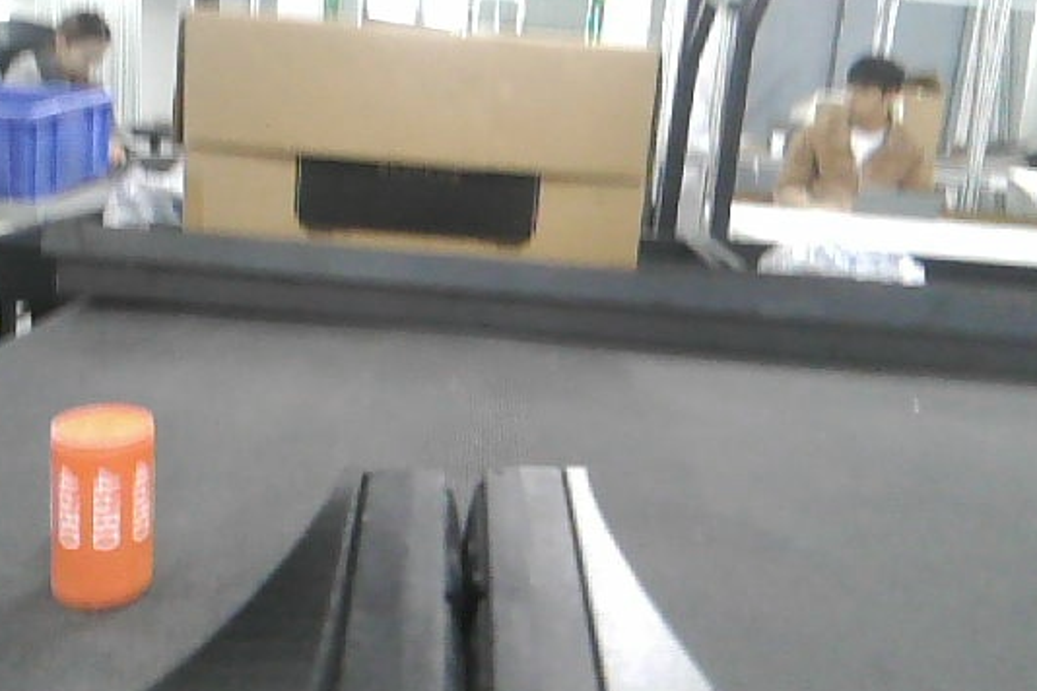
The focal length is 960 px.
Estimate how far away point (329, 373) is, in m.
0.788
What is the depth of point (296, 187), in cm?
93.1
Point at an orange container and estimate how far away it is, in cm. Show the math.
Pixel: (103, 476)
Edges: (102, 404), (102, 608)
Size in the image = 608 - 404 = 204 px
Actual size ~ 9.2 cm
Distance = focal length * actual size / size in the image = 960 * 9.2 / 204 = 43.3 cm
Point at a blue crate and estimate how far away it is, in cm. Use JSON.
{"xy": [16, 144], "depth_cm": 148.6}
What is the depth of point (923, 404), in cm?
83.0
